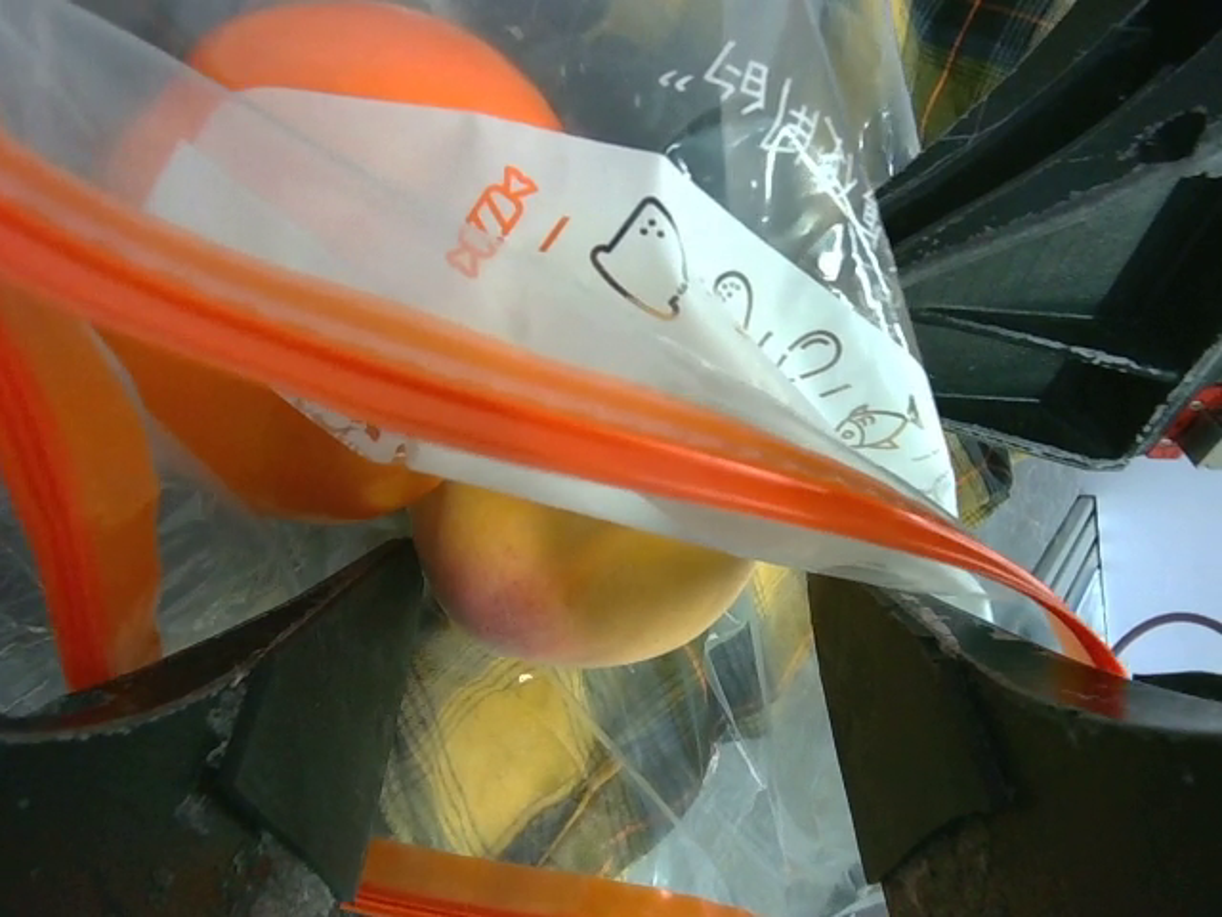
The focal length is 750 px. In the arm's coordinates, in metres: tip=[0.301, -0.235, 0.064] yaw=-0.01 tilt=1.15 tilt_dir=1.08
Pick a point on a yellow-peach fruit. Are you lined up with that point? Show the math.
Yellow-peach fruit: pixel (573, 574)
Where the gripper would land if it went straight down: (610, 553)
Gap right in the image ≈ -0.022 m
Gap up in the image ≈ -0.002 m
Image right, in the arm's axes = (cos(yaw), sin(yaw)) = (cos(-0.01), sin(-0.01)) = (1.000, -0.010)
Image up, in the arm's axes = (-sin(yaw), cos(yaw)) = (0.010, 1.000)
Move = gap right · image right + gap up · image up = -0.022 · (1.000, -0.010) + (-0.002) · (0.010, 1.000) = (-0.022, -0.002) m
Target = tip + move = (0.301, -0.235) + (-0.022, -0.002) = (0.279, -0.237) m
Length of the move = √((-0.022)² + (-0.002)²) = 0.022 m
Lined up (within 0.02 m)? 0.022 ≥ 0.02, so no
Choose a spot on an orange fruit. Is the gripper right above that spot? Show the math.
Orange fruit: pixel (344, 58)
Where the gripper would land if it went straight down: (610, 553)
Gap right in the image ≈ -0.064 m
Gap up in the image ≈ 0.069 m
Image right, in the arm's axes = (cos(yaw), sin(yaw)) = (cos(-0.01), sin(-0.01)) = (1.000, -0.010)
Image up, in the arm's axes = (-sin(yaw), cos(yaw)) = (0.010, 1.000)
Move = gap right · image right + gap up · image up = -0.064 · (1.000, -0.010) + 0.069 · (0.010, 1.000) = (-0.063, 0.070) m
Target = tip + move = (0.301, -0.235) + (-0.063, 0.070) = (0.238, -0.165) m
Length of the move = √((-0.063)² + 0.070²) = 0.094 m
Lined up (within 0.02 m)? 0.094 ≥ 0.02, so no
